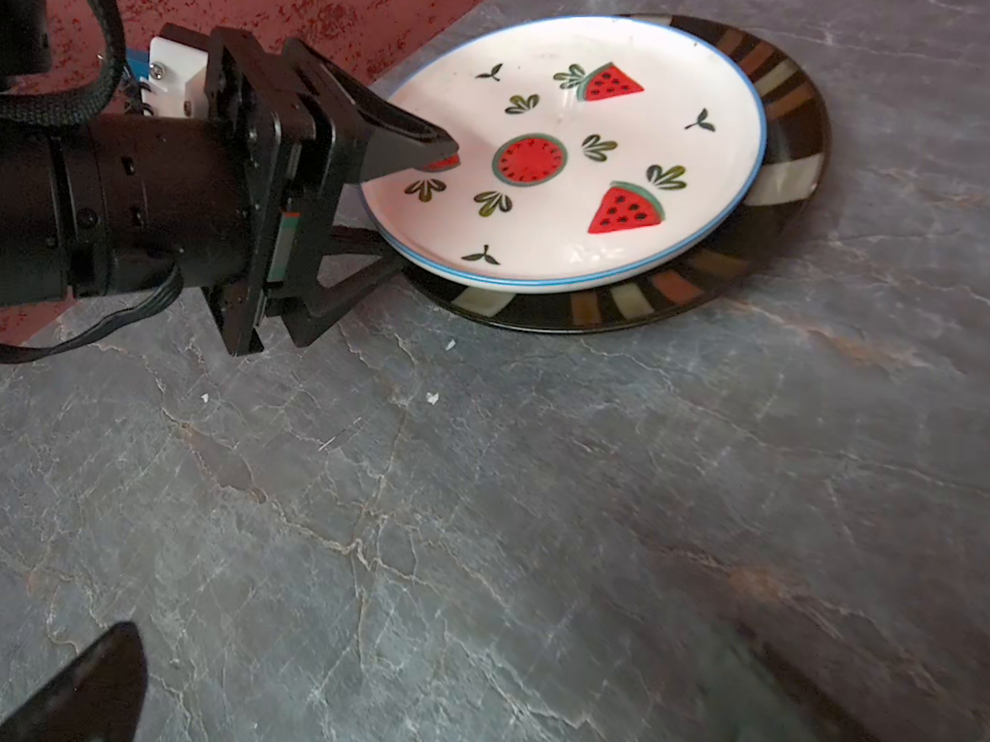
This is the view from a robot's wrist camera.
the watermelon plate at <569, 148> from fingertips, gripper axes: right by 0.09 m; up by 0.03 m; forward by 0.26 m
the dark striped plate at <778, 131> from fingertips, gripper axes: right by 0.18 m; up by 0.05 m; forward by 0.22 m
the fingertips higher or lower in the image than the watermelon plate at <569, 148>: lower
